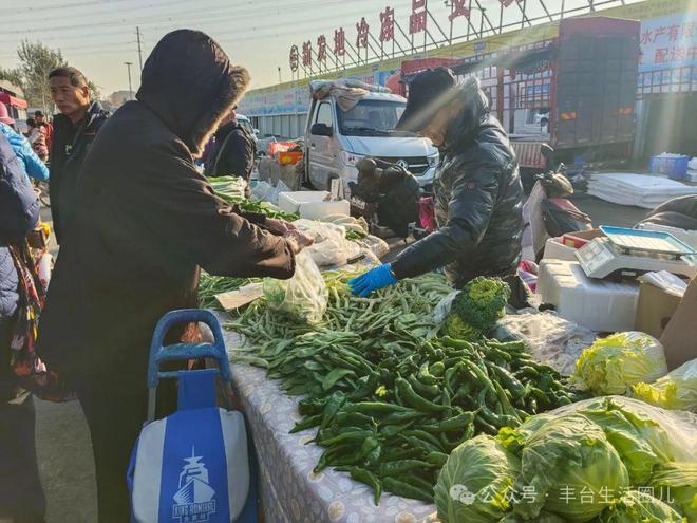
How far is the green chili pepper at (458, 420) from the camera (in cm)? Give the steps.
Endpoints: (438, 427), (474, 416)
Actual span ≈ 12.6 cm
Span in pixels = √((474 - 438)² + (427 - 416)²) = 38 px
Focal length ≈ 500 px
Depth = focal length · actual span / span in pixels = 500 · 12.6 / 38 = 165.8 cm
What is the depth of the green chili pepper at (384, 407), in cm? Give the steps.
Endpoints: (342, 409), (413, 409)
Actual span ≈ 25.6 cm
Span in pixels = 413 - 342 = 71 px
Depth = focal length · actual span / span in pixels = 500 · 25.6 / 71 = 180.3 cm
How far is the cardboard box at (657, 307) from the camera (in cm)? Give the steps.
Endpoints: (658, 287), (639, 331)
Actual span ≈ 22.5 cm
Span in pixels = √((658 - 639)² + (331 - 287)²) = 48 px
Depth = focal length · actual span / span in pixels = 500 · 22.5 / 48 = 234.4 cm
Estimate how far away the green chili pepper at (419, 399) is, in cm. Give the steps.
Endpoints: (395, 380), (444, 410)
Actual span ≈ 20.4 cm
Span in pixels = √((444 - 395)² + (410 - 380)²) = 57 px
Depth = focal length · actual span / span in pixels = 500 · 20.4 / 57 = 178.9 cm
